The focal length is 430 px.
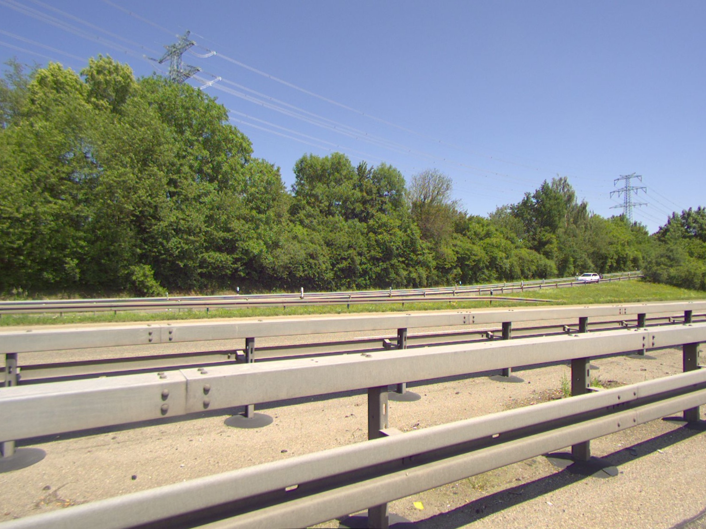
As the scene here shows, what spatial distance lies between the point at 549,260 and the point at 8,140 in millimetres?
70259

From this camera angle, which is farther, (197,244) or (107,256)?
(197,244)

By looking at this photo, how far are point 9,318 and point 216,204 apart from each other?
2107cm

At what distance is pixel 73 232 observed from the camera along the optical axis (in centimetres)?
2797

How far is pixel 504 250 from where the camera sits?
213 ft

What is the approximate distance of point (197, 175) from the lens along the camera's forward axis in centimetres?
3720

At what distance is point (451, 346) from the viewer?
21.2 ft

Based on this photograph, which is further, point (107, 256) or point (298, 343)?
point (107, 256)

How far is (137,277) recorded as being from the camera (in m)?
30.8

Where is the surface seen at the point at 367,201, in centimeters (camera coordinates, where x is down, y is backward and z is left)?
(-716, -5172, -166)

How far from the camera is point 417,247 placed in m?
51.3

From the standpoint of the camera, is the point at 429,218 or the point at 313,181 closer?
the point at 313,181

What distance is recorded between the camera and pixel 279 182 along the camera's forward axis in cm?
4553

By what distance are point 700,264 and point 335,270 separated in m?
51.8

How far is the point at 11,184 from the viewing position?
25.6 m

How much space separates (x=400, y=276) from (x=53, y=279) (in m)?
33.2

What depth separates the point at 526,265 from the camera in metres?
68.0

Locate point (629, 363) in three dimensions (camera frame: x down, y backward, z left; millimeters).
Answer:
(1625, -7549, -4677)

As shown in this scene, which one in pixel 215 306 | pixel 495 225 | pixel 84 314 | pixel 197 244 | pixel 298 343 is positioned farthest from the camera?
pixel 495 225

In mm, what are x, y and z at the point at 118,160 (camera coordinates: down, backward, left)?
(-6663, -28287, 15613)

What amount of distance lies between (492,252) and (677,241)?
1191 inches

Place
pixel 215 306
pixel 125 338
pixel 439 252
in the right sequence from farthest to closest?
pixel 439 252
pixel 215 306
pixel 125 338

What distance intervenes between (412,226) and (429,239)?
5.23 m
